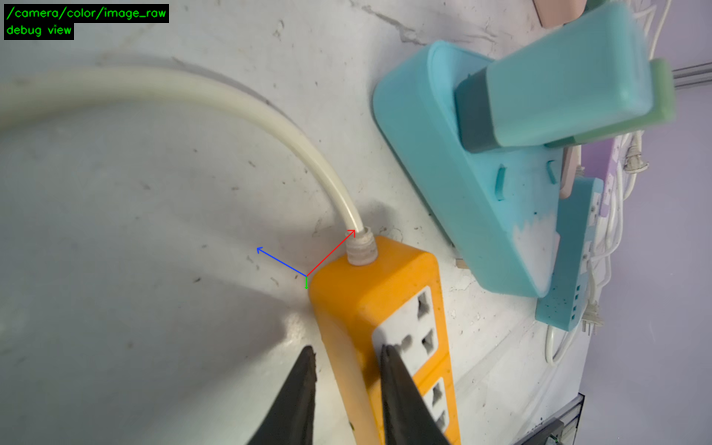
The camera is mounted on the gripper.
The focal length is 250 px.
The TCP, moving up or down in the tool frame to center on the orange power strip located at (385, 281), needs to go 26 millimetres up.
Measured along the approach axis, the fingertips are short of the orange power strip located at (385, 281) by 12 millimetres.
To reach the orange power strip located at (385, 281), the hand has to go right.
